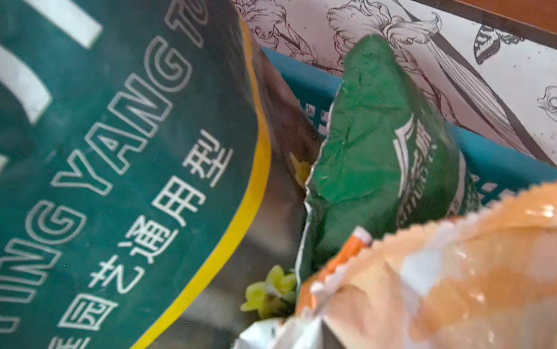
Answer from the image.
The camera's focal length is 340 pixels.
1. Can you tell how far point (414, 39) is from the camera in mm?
324
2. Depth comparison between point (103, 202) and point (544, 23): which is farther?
point (544, 23)
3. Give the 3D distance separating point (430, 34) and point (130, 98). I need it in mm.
321
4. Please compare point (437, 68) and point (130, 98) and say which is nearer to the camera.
point (130, 98)
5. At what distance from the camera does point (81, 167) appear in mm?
80
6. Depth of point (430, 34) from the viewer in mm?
324
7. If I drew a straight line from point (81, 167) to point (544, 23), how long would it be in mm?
387
